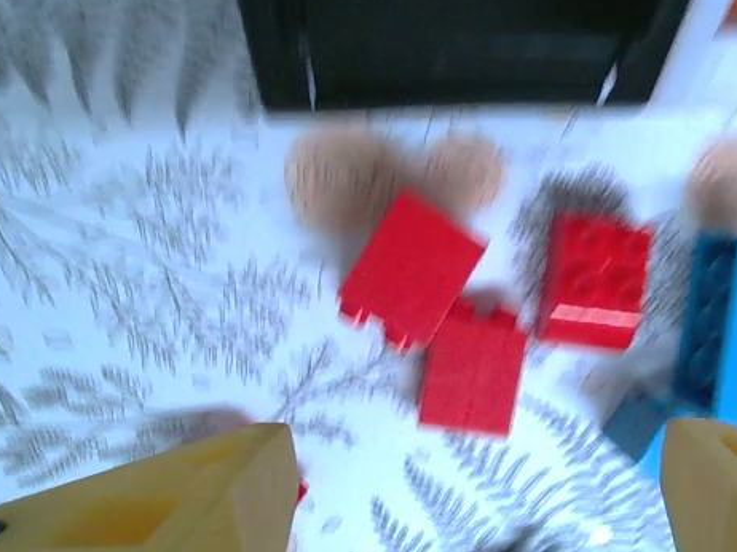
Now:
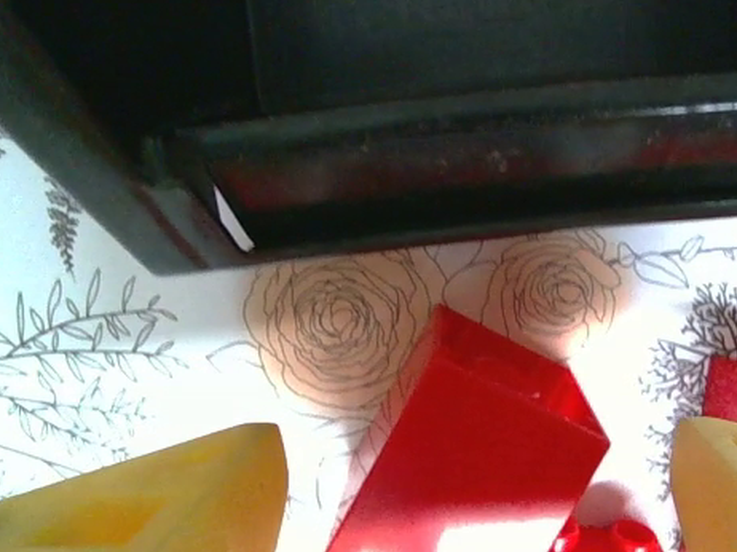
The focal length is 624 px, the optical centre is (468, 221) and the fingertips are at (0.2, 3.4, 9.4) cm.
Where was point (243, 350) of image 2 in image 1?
[281, 194]
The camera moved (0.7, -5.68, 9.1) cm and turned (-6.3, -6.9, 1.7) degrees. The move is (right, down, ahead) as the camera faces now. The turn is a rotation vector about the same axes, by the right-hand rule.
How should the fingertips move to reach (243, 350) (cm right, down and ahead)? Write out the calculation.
Match in image 1: (281, 194)
Lens distortion: small
With the camera's turn undone = (281, 194) rotated by (6.3, 6.9, -1.7) degrees = (357, 131)
Disparity in y = 131 - 350 = -219 px
Pixels from centre = 131 - 221 = -90 px
Depth = (focal length * move down - pixels from centre * move ahead) / disparity = (624 * (-5.68) - (-90) * 9.1) / (-219) = (-3544.32 - (-819)) / (-219) = -2725.32 / (-219) = 12.4 cm
Right of the camera = (x - centre x) * depth / focal length = (243 - 468) * 12.4 / 624 = -4.5 cm
Down from the camera = (y - centre y) * depth / focal length = (350 - 221) * 12.4 / 624 = 2.6 cm
Offset = (right, down, depth) - fingertips = (-4.5, 2.6, 12.4) - (0.2, 3.4, 9.4) = (-4.7, -0.8, 3.0) cm
Would closing now pinch that exact spot? no
